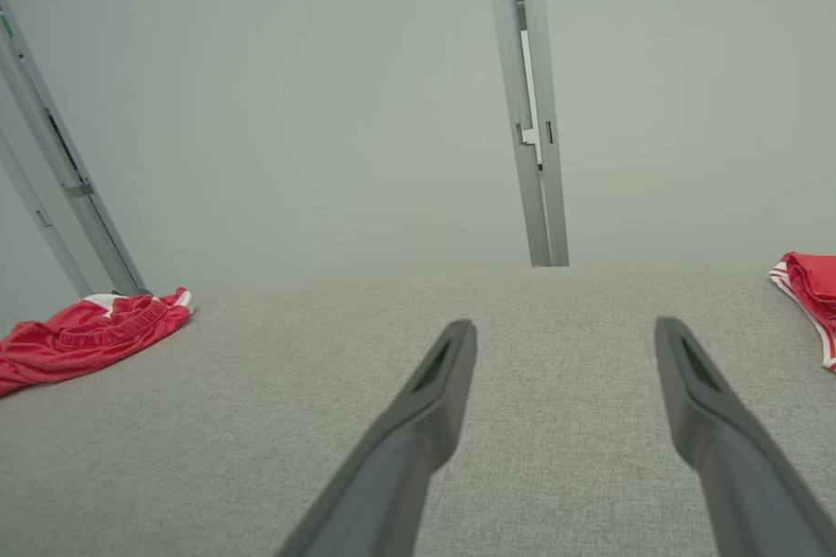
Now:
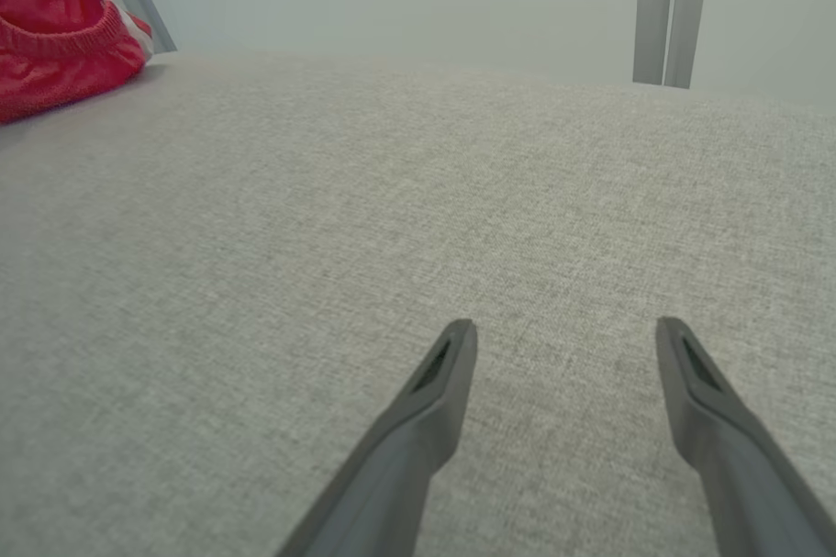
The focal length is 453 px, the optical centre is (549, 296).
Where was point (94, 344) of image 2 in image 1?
[333, 422]
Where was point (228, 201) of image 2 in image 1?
[355, 359]
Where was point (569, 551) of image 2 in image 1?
[554, 423]
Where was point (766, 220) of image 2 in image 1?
[603, 321]
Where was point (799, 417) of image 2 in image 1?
[618, 377]
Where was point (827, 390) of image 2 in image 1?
[626, 368]
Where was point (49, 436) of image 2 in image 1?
[338, 452]
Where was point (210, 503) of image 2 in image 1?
hidden
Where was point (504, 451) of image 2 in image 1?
[526, 407]
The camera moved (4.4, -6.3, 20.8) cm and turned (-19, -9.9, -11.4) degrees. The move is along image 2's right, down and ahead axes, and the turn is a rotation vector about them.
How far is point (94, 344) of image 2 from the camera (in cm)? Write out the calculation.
Same point in image 1: (333, 422)
Lens distortion: too large to triangulate
Depth by eye ≈ 13.5 cm
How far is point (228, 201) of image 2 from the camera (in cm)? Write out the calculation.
Same point in image 1: (355, 359)
Lens distortion: small
With the camera's turn undone = (355, 359) rotated by (19, 9.9, 11.4) degrees = (446, 178)
Shift in x = 446 - 228 = 218 px
Pixels from centre = 446 - 549 = -103 px
Depth = (focal length · move right - pixels from centre · move ahead) / shift = (453 · 4.4 - (-103) · 20.8) / 218 = (1993.2 - (-2142.4)) / 218 = 4135.6 / 218 = 19.0 cm
